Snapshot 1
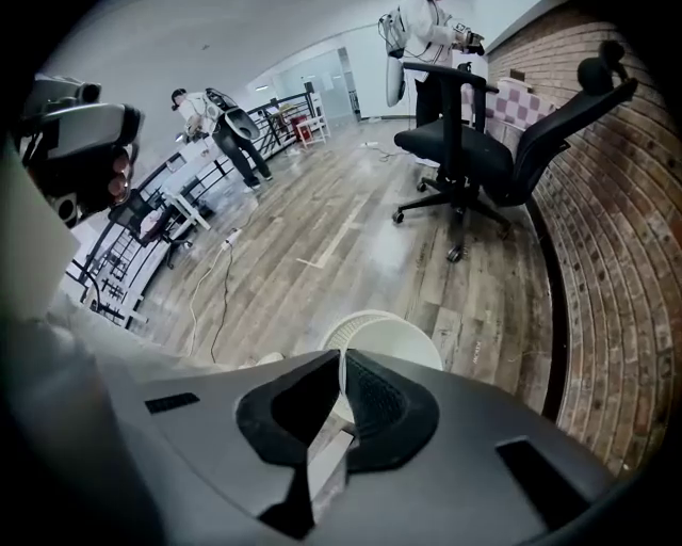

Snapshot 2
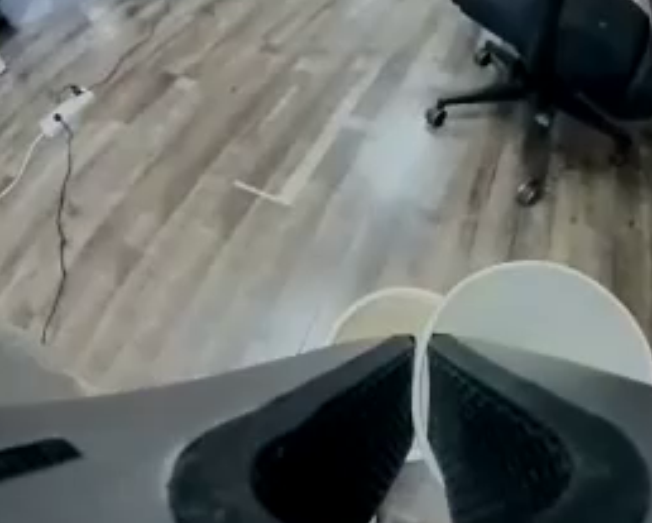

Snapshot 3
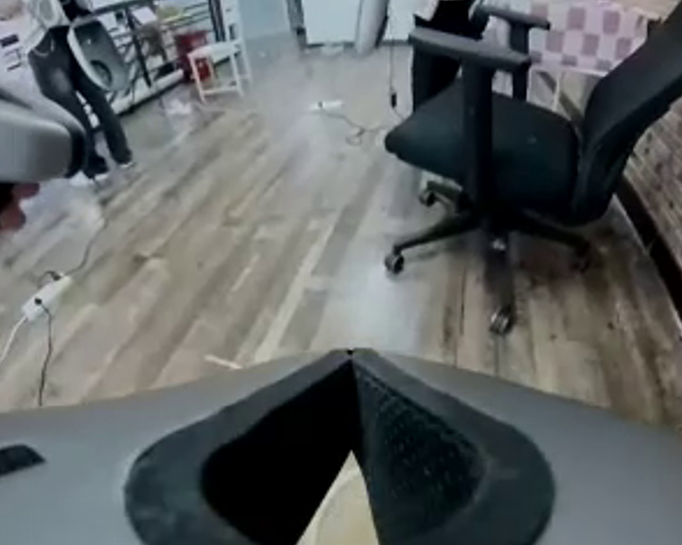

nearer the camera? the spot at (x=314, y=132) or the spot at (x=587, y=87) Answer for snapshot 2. spot at (x=587, y=87)
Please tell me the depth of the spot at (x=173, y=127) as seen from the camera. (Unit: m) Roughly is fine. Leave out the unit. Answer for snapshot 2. 1.2
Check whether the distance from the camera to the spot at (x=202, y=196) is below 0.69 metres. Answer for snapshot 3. No.
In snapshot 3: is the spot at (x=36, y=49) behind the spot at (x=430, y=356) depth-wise Yes.
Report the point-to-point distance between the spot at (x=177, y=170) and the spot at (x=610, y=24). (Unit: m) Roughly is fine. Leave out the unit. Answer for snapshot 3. 2.2
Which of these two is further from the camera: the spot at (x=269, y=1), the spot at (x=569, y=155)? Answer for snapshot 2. spot at (x=269, y=1)
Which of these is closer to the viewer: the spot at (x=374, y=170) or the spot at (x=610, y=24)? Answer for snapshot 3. spot at (x=610, y=24)
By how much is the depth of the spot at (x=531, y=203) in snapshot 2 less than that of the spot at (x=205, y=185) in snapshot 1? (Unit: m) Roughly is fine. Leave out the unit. 1.0
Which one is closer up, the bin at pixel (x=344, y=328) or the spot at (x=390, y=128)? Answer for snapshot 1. bin at pixel (x=344, y=328)
